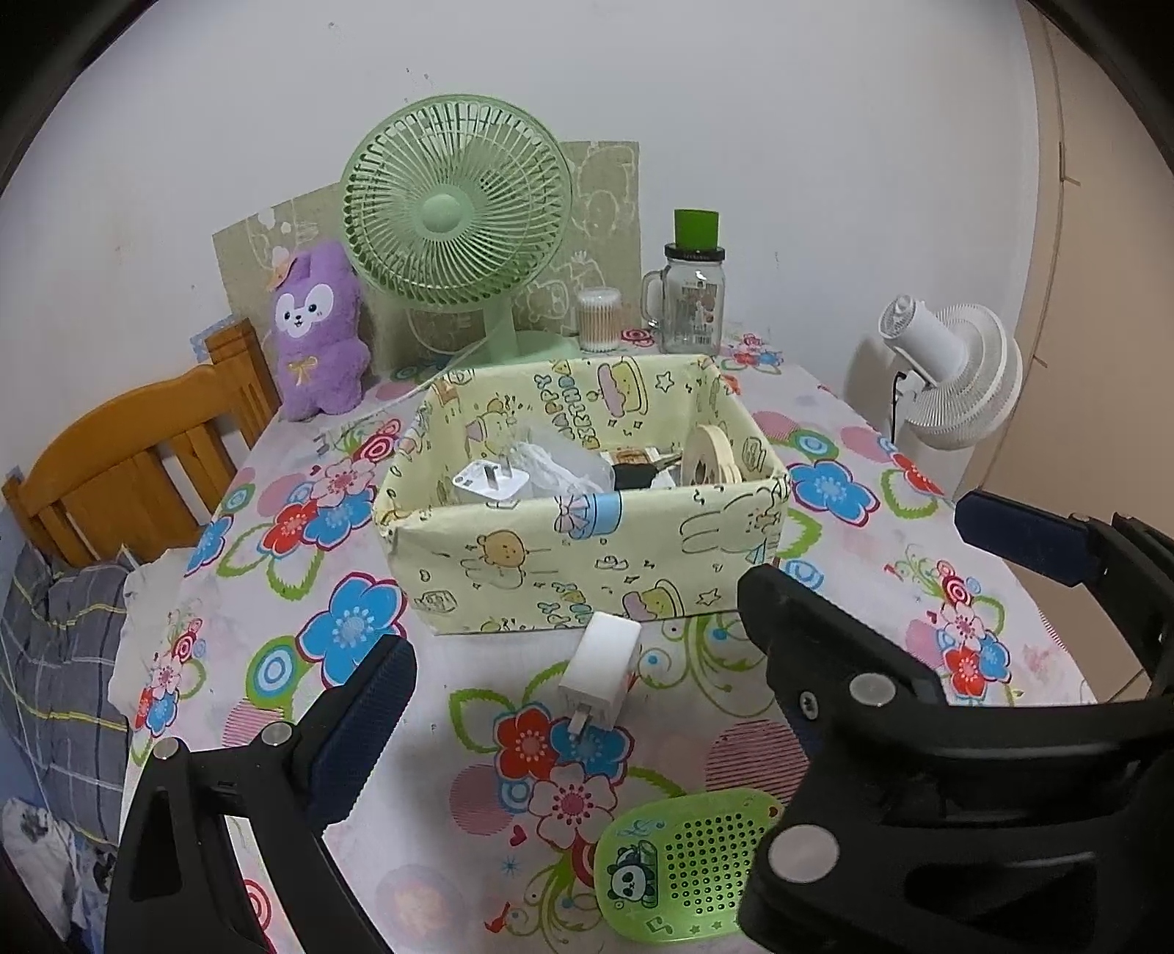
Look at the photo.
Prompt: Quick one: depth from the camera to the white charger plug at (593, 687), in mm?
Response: 190

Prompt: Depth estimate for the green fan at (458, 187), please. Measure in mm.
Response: 286

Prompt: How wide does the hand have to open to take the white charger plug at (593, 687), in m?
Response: 0.03

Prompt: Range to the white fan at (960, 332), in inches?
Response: 21

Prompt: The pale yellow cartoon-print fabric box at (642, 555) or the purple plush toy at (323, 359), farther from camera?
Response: purple plush toy

